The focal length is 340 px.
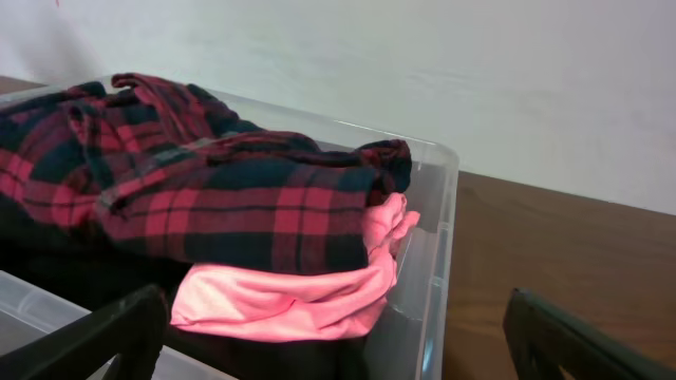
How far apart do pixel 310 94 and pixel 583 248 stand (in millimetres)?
469

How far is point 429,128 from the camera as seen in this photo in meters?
0.58

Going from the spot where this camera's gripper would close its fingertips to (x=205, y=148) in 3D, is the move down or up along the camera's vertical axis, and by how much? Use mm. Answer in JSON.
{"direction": "up", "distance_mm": 66}

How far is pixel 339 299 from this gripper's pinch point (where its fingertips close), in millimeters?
89

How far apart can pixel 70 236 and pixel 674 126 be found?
73.1 centimetres

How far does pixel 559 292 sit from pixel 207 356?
36.1 centimetres

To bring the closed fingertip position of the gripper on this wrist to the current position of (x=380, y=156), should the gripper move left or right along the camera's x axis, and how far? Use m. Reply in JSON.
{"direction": "right", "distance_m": 0.037}

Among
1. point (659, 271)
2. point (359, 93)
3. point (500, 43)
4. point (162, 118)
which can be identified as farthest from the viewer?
point (359, 93)

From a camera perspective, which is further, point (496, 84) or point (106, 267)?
point (496, 84)

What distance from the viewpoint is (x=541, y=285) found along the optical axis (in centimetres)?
37.3

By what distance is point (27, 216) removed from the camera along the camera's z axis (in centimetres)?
22.5

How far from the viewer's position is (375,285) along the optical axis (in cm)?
17.9

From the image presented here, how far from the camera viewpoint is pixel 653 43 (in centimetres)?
45.9

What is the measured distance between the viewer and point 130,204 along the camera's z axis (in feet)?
0.69

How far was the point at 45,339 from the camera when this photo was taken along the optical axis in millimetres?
63

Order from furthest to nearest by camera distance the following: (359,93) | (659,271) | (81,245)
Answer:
1. (359,93)
2. (659,271)
3. (81,245)

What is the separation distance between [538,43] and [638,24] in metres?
0.12

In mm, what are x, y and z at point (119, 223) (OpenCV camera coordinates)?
(-129, 21, 204)

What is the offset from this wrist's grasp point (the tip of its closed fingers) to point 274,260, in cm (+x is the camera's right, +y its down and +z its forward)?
(-3.1, 0.2, 8.2)

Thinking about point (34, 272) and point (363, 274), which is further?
point (34, 272)

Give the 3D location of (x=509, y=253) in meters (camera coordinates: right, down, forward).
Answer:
(0.213, 0.080, 0.416)

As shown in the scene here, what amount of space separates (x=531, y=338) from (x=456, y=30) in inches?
20.39

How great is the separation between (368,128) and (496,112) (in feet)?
0.69

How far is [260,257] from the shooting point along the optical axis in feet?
0.58

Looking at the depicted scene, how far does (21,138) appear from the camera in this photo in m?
0.24

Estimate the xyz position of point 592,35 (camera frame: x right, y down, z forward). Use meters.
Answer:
(0.356, -0.212, 0.470)
